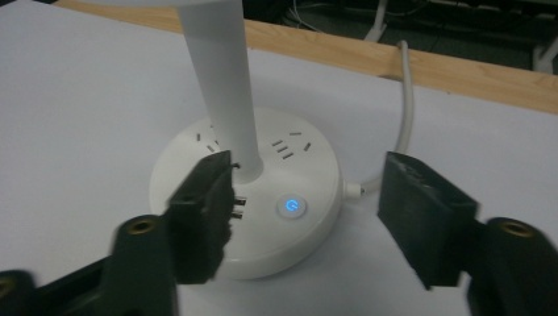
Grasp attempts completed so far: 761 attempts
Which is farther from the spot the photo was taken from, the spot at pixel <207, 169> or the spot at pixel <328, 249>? The spot at pixel <328, 249>
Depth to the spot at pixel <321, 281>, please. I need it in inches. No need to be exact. Approx. 6 inches
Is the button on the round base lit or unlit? Lit, glowing blue.
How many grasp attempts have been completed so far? 761 grasp attempts have been completed so far.
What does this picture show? It shows a robot gripper's dark fingers in front of a white, round-based device with sockets and a lit button.
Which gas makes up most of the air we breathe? Nitrogen.
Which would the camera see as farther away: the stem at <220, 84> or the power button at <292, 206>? The power button
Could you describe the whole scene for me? A white device with a round base and an upright stem stands on a pale surface, with power sockets, USB ports and a glowing blue button on its base. A white cable runs from its side toward a light wooden edge at the back. Dark gripper fingers reach in from the left and right.
